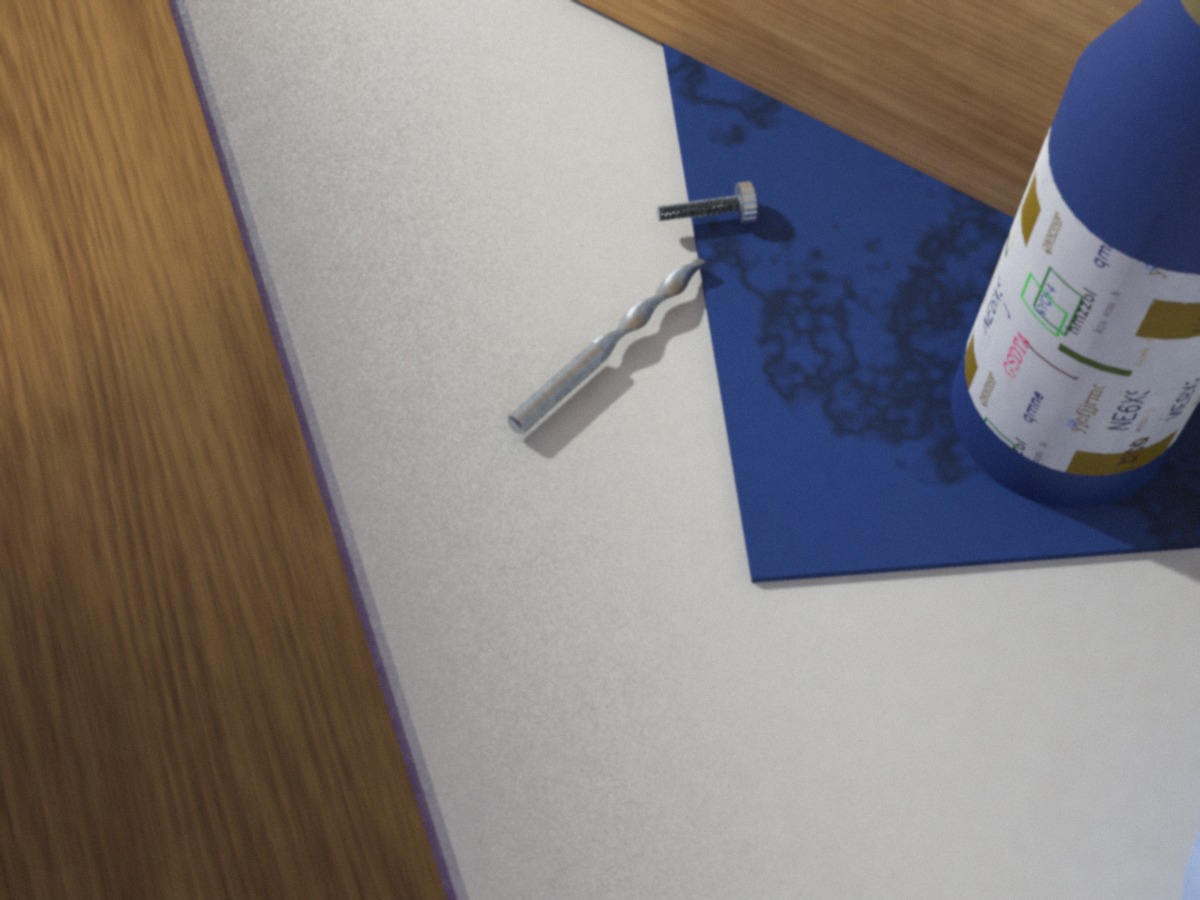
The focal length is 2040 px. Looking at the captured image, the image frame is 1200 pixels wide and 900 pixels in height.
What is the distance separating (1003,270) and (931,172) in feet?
0.269

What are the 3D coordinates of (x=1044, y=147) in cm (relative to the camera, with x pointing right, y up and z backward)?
(8.4, 5.7, -38.5)

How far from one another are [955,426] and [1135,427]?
0.049 metres

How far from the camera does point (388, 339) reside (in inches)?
18.10

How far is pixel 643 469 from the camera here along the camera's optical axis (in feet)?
1.465

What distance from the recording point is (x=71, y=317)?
1.322m

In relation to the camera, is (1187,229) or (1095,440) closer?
(1187,229)

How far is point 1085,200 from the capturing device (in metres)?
0.367

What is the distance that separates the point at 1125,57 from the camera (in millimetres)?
353

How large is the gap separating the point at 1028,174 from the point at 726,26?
3.16 inches

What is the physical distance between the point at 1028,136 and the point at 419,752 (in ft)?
0.636

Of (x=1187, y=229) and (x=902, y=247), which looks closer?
(x=1187, y=229)

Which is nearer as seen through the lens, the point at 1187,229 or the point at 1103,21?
the point at 1187,229

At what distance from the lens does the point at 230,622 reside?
4.002 ft

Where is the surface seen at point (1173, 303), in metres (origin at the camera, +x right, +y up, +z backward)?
(0.106, 0.027, -0.376)

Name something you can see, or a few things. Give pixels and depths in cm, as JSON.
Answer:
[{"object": "bolt", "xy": [714, 206], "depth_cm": 47.3}]

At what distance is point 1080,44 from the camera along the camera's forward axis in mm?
431

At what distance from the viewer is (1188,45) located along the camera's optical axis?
1.115 feet
